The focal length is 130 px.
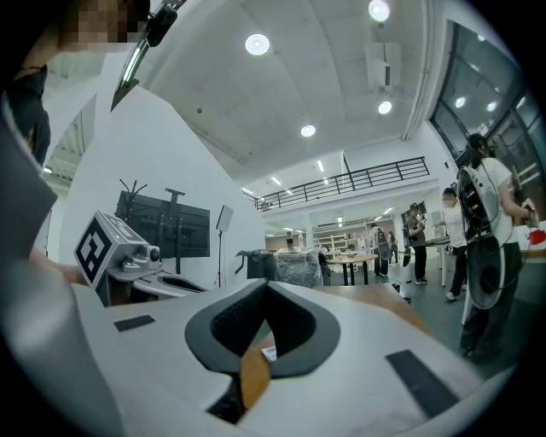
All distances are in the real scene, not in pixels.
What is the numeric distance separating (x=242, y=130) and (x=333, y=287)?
524.6 centimetres

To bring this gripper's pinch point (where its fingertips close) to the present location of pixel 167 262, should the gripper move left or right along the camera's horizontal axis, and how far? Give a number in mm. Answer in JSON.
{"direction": "left", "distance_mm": 1213}

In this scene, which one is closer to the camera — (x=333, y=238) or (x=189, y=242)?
(x=189, y=242)

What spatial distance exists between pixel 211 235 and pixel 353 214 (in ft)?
16.943

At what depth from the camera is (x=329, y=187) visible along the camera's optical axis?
4321mm

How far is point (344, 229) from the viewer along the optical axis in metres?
4.375

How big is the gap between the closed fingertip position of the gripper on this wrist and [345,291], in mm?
893

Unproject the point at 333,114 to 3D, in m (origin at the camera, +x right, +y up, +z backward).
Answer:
(2.060, 3.405, -3.373)

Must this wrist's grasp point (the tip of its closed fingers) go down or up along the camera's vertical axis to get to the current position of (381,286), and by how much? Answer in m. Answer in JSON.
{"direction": "down", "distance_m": 0.403}

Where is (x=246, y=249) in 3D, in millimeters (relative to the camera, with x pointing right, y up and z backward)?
(-544, -707, -2714)

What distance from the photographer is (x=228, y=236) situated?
233.6 centimetres

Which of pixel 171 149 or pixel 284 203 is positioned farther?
pixel 284 203

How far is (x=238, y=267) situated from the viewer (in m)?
1.990

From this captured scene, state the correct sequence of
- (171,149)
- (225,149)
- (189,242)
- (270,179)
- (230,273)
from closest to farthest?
(189,242) < (171,149) < (230,273) < (225,149) < (270,179)

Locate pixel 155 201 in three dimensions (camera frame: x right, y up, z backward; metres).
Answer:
(-1.296, 0.171, -1.154)

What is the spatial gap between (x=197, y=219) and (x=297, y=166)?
5.094m

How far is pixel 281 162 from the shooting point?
205.85 inches

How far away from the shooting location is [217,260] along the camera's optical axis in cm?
201.1

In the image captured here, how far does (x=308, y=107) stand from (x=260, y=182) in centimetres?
408.0

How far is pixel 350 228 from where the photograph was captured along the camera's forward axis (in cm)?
413.5

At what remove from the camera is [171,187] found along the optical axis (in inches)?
60.20

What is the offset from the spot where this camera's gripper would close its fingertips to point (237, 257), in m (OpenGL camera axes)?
(-0.550, -0.614, -1.936)

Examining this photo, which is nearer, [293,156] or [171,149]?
[171,149]

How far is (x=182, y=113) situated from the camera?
3.081 m

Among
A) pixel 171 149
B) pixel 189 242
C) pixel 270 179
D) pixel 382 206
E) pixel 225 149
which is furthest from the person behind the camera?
pixel 270 179

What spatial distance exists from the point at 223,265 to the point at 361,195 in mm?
4300

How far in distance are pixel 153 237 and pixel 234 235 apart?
60.30 inches
